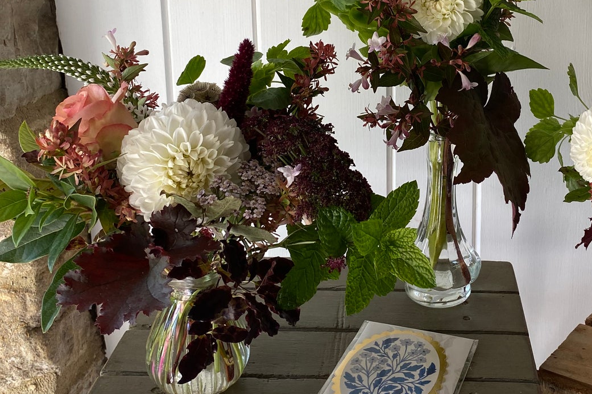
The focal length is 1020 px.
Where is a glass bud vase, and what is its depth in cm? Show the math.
Position in the image: (445, 234)
Edges: (438, 135), (447, 304)
Span in pixels = sqrt((447 - 438)^2 + (304 - 135)^2) = 169 px
True span ≈ 14.5 cm
Distance = focal length * true span / span in pixels = 1020 * 14.5 / 169 = 87.5 cm
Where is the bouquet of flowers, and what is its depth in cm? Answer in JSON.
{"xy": [434, 55], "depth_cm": 75.8}
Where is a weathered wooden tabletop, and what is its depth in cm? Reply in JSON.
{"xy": [311, 359], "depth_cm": 81.4}
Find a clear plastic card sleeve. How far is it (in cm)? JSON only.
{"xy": [398, 380], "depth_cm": 77.3}
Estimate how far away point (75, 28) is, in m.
1.043
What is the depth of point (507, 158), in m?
0.772
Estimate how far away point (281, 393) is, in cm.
76.9
